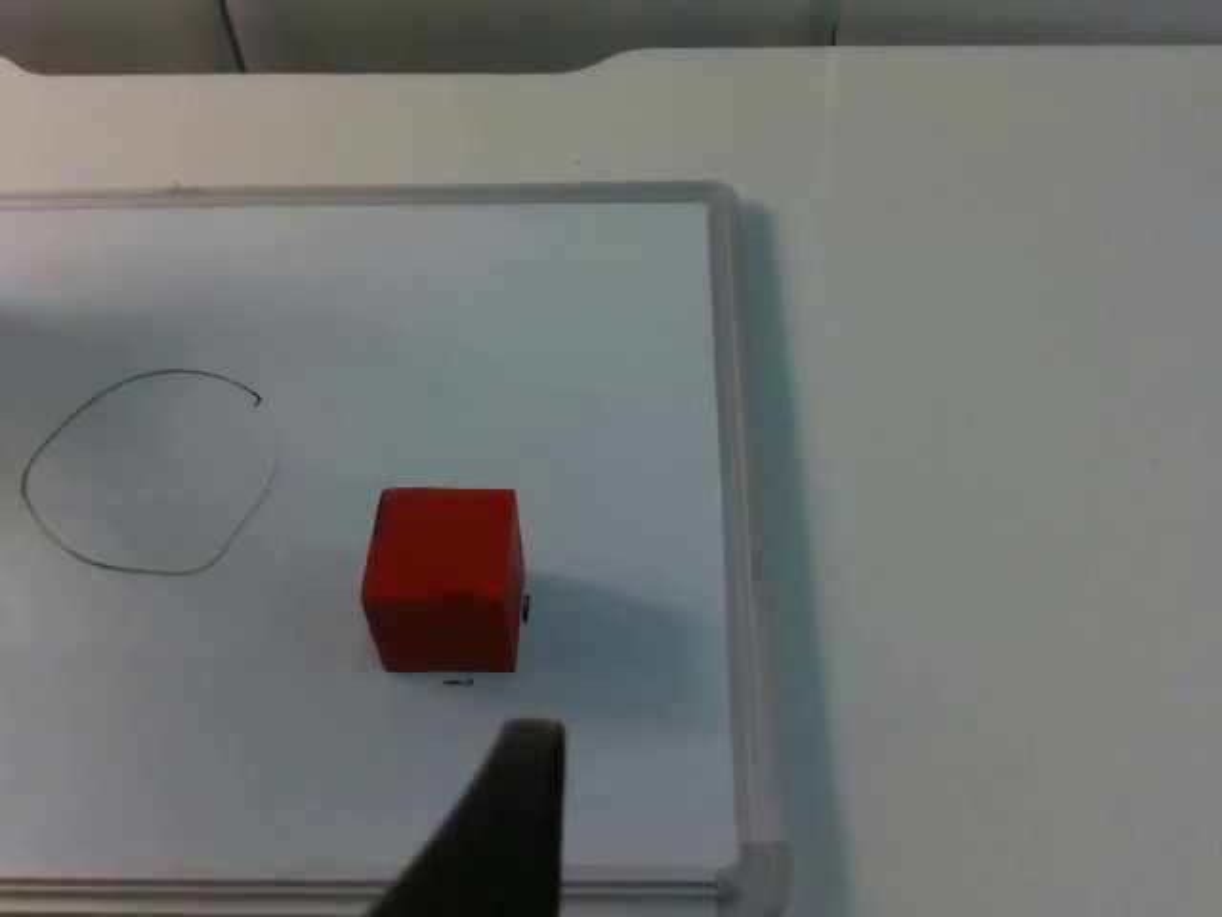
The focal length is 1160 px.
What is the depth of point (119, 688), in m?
0.434
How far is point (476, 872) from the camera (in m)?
0.084
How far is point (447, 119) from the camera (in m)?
0.693
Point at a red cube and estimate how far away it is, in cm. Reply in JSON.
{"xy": [443, 583], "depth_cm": 39.3}
